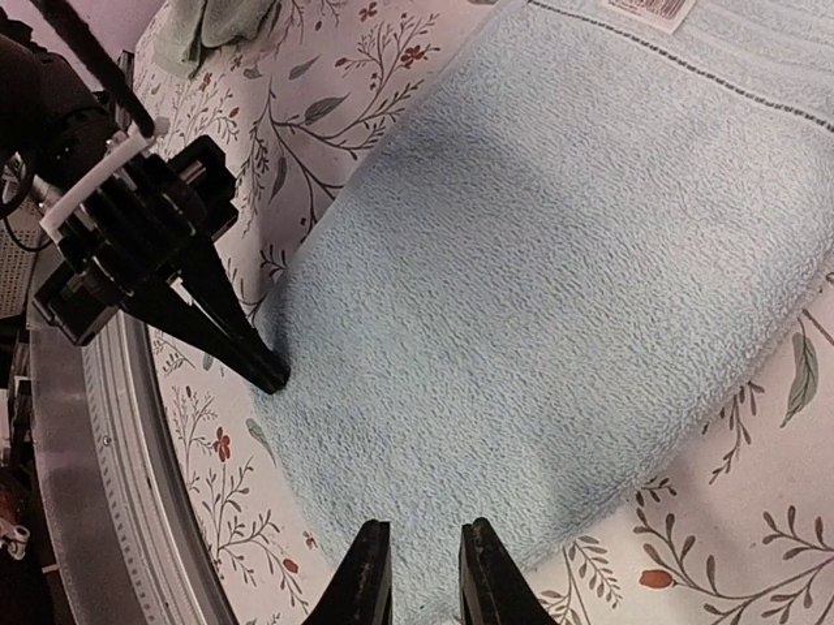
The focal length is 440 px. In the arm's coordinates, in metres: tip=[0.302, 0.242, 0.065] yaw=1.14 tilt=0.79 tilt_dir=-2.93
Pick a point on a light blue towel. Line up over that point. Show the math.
Light blue towel: pixel (577, 246)
Going straight down, the gripper lands at: (504, 489)
Gap right in the image ≈ 0.028 m
Gap up in the image ≈ 0.078 m
Image right, in the arm's axes = (cos(yaw), sin(yaw)) = (cos(1.14), sin(1.14)) = (0.418, 0.909)
Image up, in the arm's axes = (-sin(yaw), cos(yaw)) = (-0.909, 0.418)
Move = gap right × image right + gap up × image up = 0.028 × (0.418, 0.909) + 0.078 × (-0.909, 0.418) = (-0.059, 0.058) m
New position = tip + move = (0.302, 0.242) + (-0.059, 0.058) = (0.243, 0.300) m
Distance to move = √((-0.059)² + 0.058²) = 0.083 m
Lined up to begin with (within 0.02 m)? 0.083 ≥ 0.02, so no
